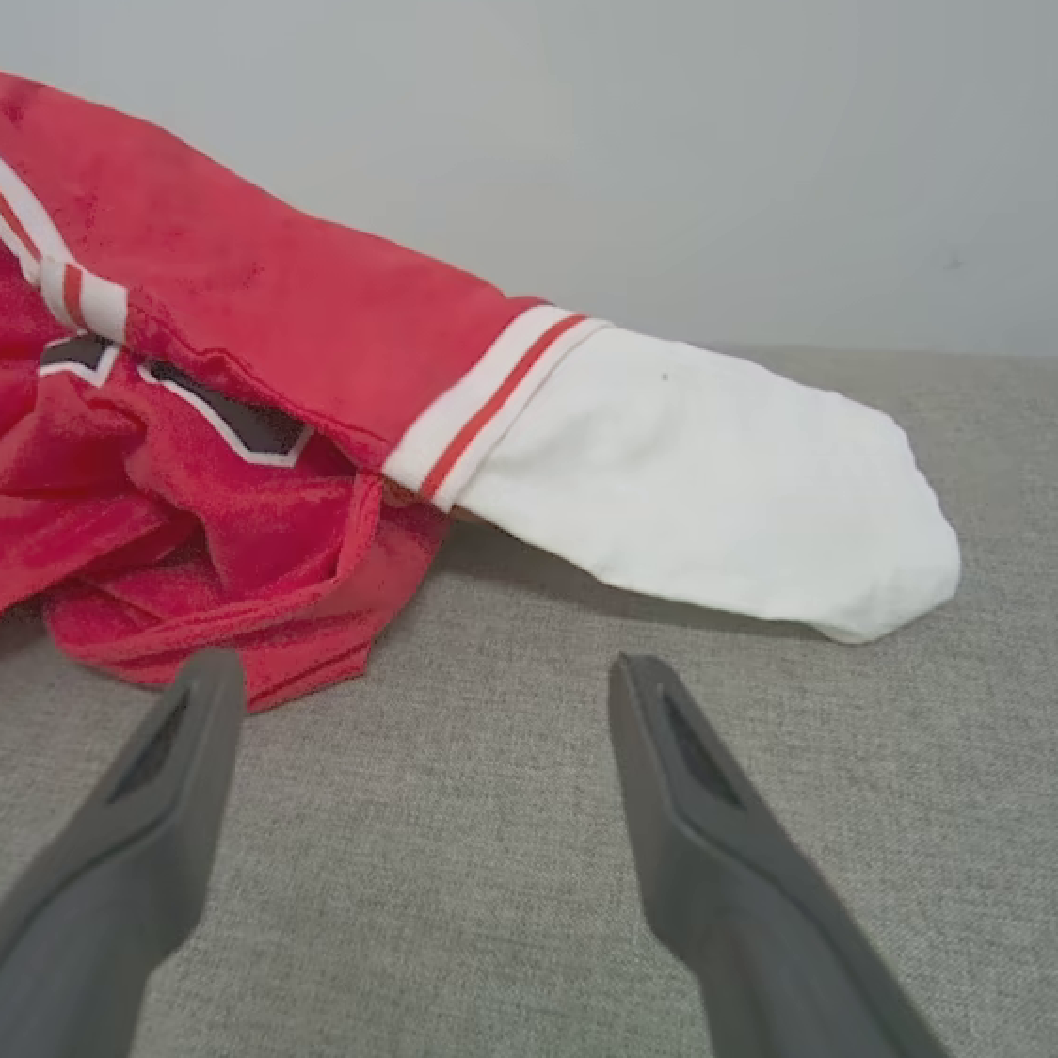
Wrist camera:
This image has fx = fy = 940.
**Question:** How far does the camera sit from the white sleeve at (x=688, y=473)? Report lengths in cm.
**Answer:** Its depth is about 22.8 centimetres.

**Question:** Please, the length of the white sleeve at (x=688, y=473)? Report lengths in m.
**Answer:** It comes to about 0.110 metres.

